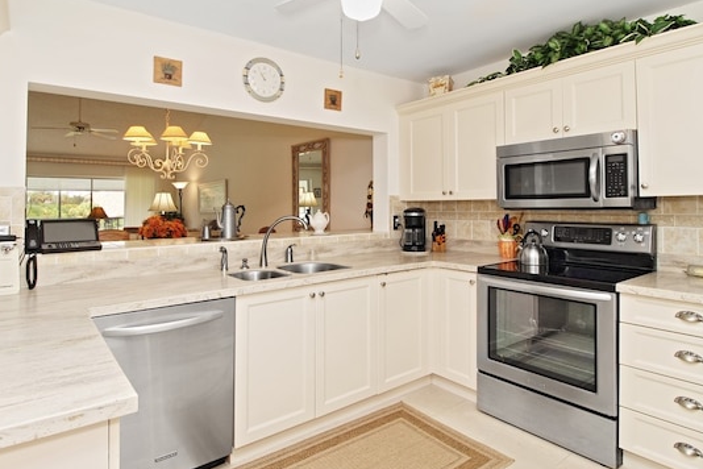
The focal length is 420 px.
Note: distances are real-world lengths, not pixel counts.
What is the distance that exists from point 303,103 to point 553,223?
1.87 metres

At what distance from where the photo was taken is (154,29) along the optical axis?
7.63 feet

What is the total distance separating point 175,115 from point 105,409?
7.02m

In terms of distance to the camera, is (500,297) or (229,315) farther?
(500,297)

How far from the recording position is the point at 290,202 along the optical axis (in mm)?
5414

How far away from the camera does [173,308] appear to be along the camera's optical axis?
181 centimetres

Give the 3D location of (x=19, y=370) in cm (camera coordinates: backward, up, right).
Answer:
(-95, -31, -76)

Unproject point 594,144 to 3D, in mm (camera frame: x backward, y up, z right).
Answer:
(-2323, 501, 1347)

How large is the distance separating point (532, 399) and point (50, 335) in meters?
2.26

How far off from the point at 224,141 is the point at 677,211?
254 inches

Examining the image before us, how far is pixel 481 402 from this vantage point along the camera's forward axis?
2.57 m

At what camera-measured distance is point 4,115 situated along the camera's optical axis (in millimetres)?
1959

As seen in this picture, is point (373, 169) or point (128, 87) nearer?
point (128, 87)

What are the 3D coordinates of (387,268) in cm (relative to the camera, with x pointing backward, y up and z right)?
(-264, -21, 23)

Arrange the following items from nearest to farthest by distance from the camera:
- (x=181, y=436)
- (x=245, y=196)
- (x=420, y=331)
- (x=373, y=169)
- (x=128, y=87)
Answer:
(x=181, y=436) < (x=128, y=87) < (x=420, y=331) < (x=373, y=169) < (x=245, y=196)

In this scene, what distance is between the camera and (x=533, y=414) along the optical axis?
7.55ft

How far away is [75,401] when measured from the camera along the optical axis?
80cm

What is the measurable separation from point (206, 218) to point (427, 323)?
6.06 m

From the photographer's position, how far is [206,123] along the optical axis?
722 centimetres

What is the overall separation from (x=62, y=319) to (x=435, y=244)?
2.64m

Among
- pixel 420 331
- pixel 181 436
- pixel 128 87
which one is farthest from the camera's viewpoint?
pixel 420 331

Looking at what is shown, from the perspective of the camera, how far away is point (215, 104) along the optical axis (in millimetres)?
2541

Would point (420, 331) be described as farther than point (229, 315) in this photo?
Yes
